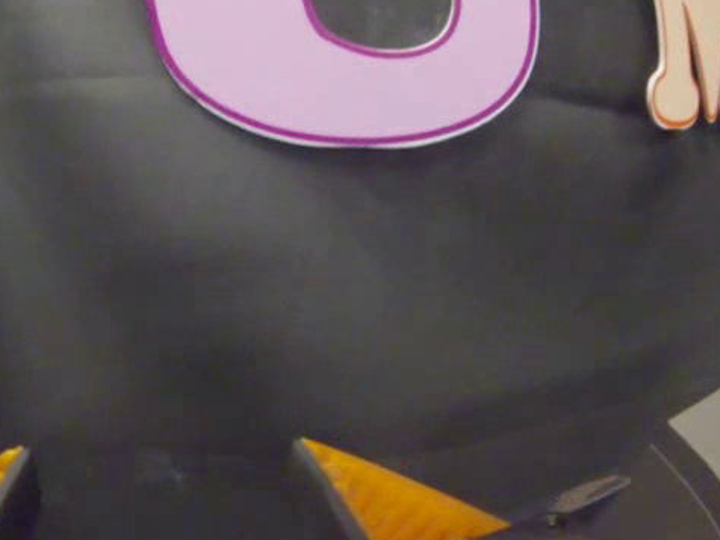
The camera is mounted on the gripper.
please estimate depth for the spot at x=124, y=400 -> The spot at x=124, y=400 is at a depth of 335 millimetres.
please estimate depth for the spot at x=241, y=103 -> The spot at x=241, y=103 is at a depth of 290 millimetres.
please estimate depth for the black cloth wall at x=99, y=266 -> The black cloth wall at x=99, y=266 is at a depth of 298 millimetres.
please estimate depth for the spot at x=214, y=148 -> The spot at x=214, y=148 is at a depth of 299 millimetres.
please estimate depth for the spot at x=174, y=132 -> The spot at x=174, y=132 is at a depth of 285 millimetres.
